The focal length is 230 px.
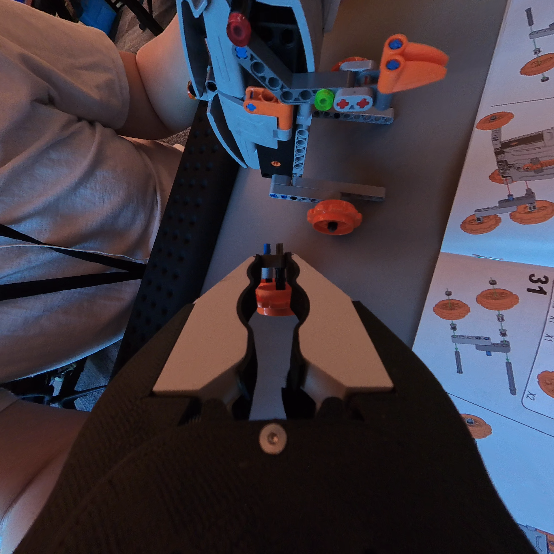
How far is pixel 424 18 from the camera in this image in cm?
18.4

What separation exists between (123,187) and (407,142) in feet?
1.06

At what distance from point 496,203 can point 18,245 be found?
387 mm

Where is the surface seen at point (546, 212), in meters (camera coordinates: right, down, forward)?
(0.138, -0.033, 0.119)

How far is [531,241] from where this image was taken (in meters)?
0.12

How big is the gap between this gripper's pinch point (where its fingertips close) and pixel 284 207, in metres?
0.09

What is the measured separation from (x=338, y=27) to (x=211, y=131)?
16.1 cm

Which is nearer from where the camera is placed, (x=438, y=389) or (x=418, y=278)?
(x=438, y=389)

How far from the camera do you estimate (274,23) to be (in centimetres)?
8.3

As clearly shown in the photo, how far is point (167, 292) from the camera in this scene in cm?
27.1

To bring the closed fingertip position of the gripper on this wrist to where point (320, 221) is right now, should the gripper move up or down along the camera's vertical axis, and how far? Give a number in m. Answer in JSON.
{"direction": "up", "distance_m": 0.026}

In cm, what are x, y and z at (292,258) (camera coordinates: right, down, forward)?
(0.8, -1.0, 12.7)

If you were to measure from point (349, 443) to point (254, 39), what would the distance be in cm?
12.8

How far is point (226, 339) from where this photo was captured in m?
0.08

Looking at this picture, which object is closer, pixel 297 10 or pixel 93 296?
pixel 297 10

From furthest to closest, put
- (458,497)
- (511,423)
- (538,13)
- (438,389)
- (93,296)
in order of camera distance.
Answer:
(93,296), (538,13), (511,423), (438,389), (458,497)

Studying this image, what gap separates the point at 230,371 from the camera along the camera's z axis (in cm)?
6.8

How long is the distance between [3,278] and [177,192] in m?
0.19

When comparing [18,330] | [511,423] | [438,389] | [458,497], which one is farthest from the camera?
[18,330]

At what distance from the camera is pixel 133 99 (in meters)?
0.32

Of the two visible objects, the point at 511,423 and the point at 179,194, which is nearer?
the point at 511,423

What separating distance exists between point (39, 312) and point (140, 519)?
0.33 meters

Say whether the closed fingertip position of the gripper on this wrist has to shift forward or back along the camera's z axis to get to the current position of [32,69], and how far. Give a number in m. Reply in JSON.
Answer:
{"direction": "forward", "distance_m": 0.085}

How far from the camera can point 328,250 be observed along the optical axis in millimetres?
196

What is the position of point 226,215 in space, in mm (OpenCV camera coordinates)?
(-59, -72, 270)

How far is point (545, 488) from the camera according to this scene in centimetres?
11.2

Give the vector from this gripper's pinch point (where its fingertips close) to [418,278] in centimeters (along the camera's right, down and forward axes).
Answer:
(9.8, 1.4, 0.4)
